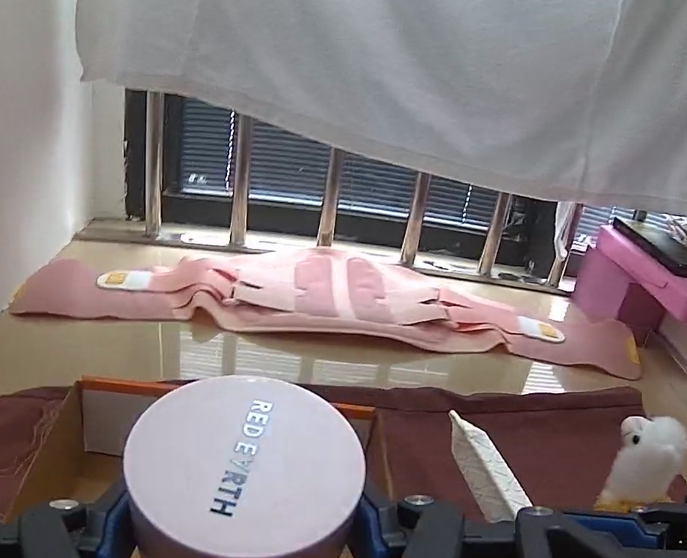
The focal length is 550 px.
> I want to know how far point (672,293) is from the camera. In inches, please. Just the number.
25.5
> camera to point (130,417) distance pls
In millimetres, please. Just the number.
379
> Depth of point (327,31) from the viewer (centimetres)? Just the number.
65.1
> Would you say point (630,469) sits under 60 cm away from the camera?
Yes
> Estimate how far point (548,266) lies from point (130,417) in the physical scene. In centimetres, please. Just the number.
74.7
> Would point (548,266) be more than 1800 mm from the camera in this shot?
No
